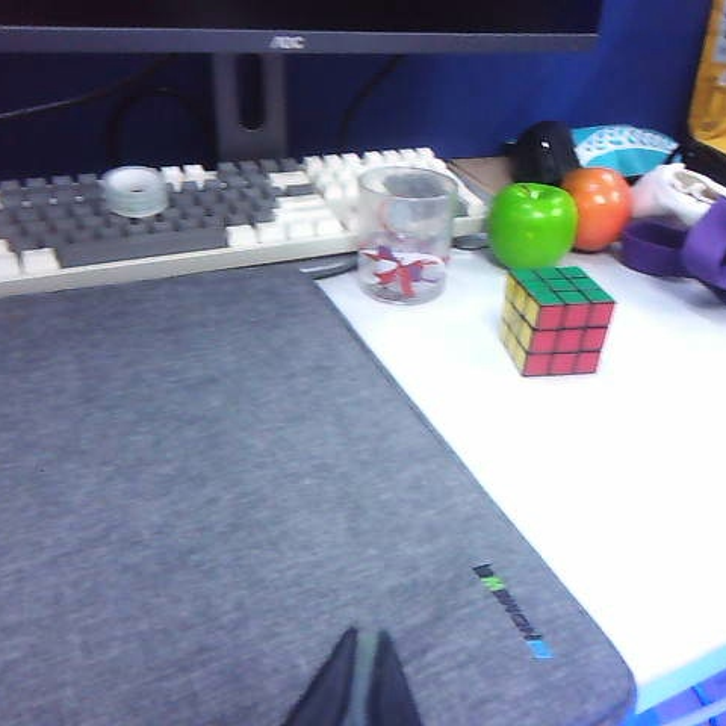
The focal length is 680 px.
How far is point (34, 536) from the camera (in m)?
0.296
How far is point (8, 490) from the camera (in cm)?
31.8
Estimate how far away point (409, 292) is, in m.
0.541
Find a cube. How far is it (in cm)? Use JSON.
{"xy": [557, 316], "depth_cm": 45.1}
